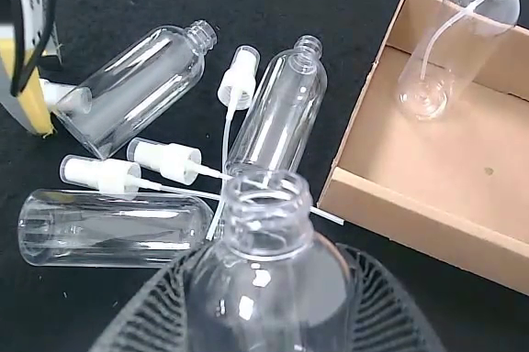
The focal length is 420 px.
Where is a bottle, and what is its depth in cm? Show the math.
Location: (140, 84)
Opposite edges: (74, 137), (210, 27)
Size in pixels = √((210 - 74)² + (137 - 27)²) = 175 px
Physical size ≈ 11.5 cm
Depth = focal length · physical size / size in pixels = 420 · 11.5 / 175 = 27.6 cm
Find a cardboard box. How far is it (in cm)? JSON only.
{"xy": [480, 188], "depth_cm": 28.7}
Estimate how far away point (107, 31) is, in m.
0.291
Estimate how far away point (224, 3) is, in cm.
31.0
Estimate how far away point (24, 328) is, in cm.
22.6
